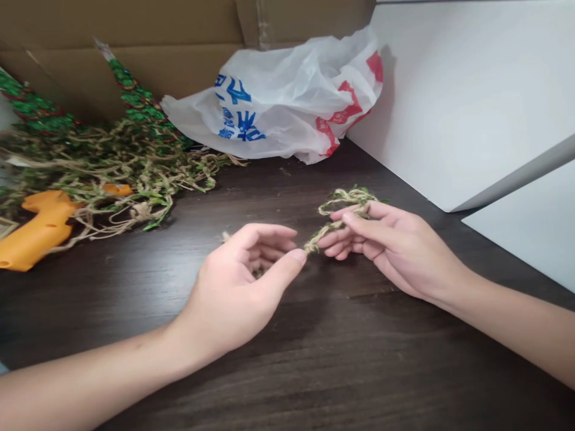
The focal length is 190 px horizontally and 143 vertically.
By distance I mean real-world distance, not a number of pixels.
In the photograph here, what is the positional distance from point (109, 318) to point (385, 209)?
315mm

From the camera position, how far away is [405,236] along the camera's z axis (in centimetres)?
15.5

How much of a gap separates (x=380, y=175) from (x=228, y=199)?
0.898 ft

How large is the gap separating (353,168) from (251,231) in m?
0.28

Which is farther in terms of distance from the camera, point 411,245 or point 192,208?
point 192,208

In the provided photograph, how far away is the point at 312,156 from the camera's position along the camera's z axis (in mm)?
349

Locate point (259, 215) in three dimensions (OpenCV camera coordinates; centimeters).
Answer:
(-4.2, 0.0, 27.5)

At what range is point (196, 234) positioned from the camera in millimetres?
251

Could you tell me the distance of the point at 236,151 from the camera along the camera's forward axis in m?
0.34

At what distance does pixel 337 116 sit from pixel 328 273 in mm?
288

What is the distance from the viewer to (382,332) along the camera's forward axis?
0.577ft

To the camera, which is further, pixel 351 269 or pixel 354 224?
pixel 351 269

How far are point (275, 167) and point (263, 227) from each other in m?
0.23

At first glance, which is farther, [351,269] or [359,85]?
[359,85]

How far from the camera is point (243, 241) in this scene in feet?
0.52

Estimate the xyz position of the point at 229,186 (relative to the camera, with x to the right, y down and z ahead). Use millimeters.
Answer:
(-100, -65, 323)

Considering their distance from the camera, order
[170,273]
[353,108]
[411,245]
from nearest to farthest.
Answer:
[411,245] → [170,273] → [353,108]

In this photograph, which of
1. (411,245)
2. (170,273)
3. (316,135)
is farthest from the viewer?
(316,135)

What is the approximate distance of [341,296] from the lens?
0.644 ft

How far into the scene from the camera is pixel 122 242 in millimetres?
247

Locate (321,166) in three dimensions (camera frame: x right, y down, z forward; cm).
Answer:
(6.5, -12.4, 36.6)

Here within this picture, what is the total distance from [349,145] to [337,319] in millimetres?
419

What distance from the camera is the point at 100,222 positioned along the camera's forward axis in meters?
0.27
